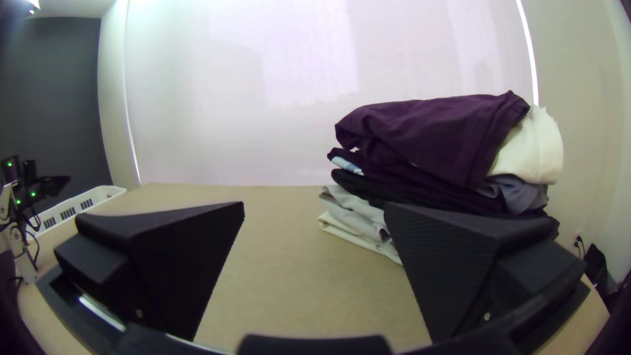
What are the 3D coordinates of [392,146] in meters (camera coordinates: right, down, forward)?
(0.094, -0.006, 0.267)

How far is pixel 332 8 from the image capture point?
59.1cm

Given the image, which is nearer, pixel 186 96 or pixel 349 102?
pixel 349 102

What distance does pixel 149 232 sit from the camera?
0.04 metres

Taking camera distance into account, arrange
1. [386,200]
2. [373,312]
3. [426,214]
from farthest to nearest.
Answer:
[386,200] → [373,312] → [426,214]

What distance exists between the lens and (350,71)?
625 millimetres

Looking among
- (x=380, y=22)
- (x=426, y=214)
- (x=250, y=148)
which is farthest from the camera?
(x=250, y=148)

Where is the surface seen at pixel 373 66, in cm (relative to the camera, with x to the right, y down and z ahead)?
(16.6, -24.4, 60.5)

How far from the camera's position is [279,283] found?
0.25 m

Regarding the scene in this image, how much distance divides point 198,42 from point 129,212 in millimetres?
669

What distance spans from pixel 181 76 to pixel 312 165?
657 mm

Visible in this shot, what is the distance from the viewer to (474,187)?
0.19m

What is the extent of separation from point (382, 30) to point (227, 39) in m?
0.53

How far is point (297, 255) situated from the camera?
0.31 meters

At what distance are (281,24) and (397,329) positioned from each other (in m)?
0.78

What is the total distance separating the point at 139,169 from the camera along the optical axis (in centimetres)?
102.0

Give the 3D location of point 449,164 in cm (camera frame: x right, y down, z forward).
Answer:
(13.9, 1.4, 20.5)

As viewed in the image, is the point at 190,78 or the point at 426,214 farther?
the point at 190,78

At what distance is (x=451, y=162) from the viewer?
20.4cm

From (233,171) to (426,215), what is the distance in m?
0.82

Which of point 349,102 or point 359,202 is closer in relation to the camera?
point 359,202

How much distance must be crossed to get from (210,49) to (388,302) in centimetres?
89.9

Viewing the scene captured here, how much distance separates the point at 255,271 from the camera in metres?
0.28
